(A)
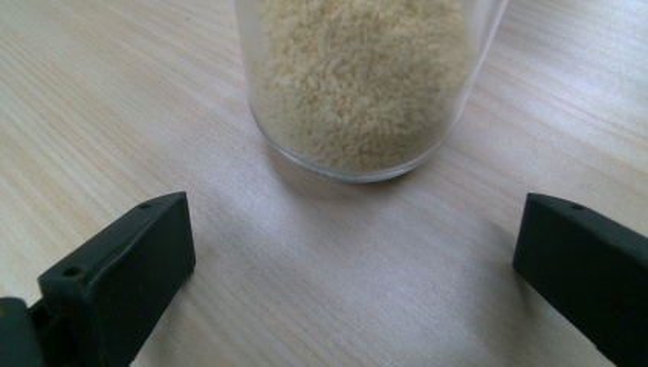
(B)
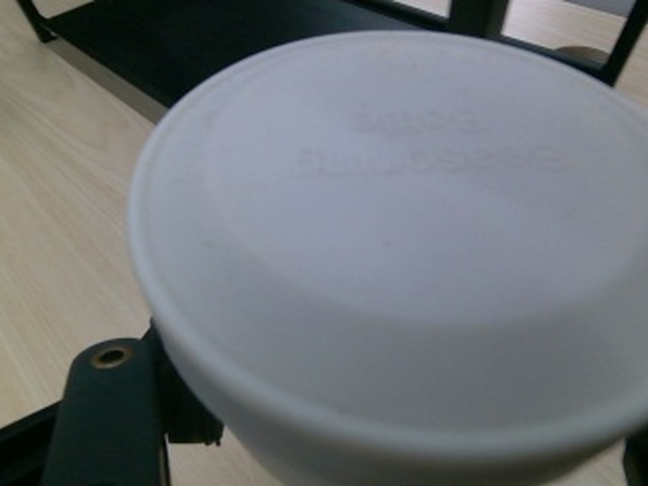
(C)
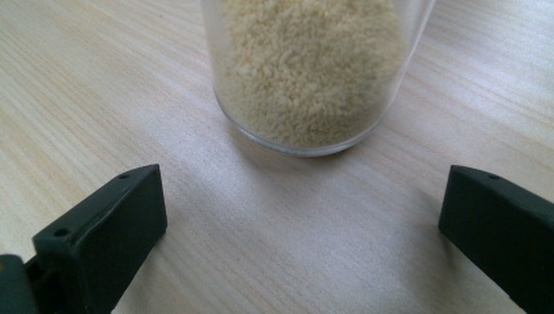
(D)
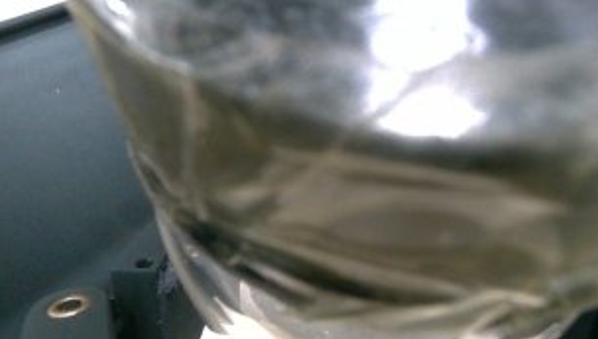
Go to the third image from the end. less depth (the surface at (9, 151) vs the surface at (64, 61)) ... the surface at (9, 151)
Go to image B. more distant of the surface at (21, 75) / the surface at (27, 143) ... the surface at (21, 75)
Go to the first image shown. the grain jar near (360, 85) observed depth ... 7 centimeters
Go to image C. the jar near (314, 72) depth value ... 7 centimeters
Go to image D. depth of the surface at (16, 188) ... 20 centimeters
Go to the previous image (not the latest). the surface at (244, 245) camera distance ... 8 centimeters
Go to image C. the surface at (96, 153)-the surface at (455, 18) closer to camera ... the surface at (96, 153)
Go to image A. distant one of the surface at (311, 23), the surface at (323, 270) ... the surface at (323, 270)
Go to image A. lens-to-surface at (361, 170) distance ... 8 centimeters
